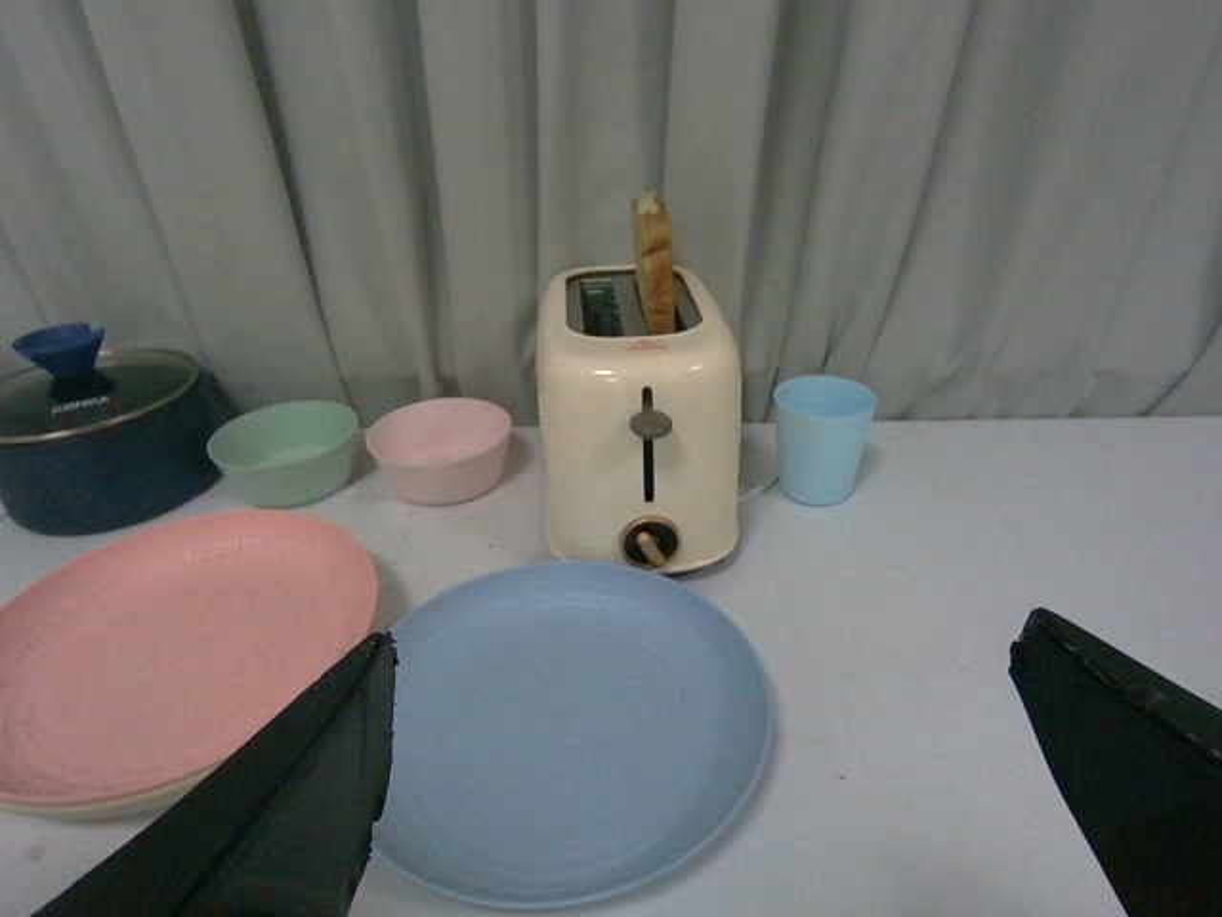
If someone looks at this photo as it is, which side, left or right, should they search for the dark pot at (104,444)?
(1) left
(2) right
1

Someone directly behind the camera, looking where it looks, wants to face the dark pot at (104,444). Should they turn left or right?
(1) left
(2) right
1

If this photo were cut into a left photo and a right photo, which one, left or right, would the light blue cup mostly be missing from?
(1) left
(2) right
1

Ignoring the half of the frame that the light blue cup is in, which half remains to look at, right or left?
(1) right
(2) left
2

